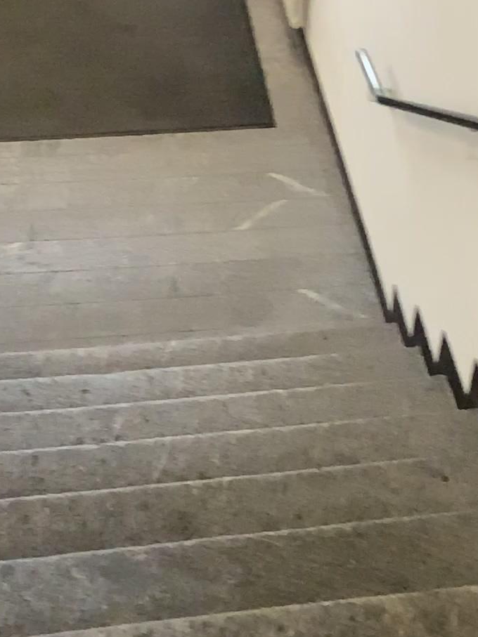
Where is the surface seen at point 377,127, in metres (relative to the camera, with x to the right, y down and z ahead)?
(0.48, -0.66, 3.92)

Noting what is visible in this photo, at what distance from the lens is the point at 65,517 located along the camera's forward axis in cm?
265

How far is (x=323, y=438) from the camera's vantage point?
122 inches

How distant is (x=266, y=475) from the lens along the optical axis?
2.86 meters

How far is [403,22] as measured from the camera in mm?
3517

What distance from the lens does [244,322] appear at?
4233 millimetres

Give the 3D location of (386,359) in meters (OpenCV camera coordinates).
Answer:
(0.51, 0.14, 3.81)

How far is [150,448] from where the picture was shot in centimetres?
307

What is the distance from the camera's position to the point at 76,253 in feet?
15.3

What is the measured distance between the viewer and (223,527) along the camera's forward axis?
2566 mm

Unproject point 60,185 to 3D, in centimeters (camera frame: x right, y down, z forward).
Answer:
(-77, -57, 500)

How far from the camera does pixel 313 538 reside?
249cm
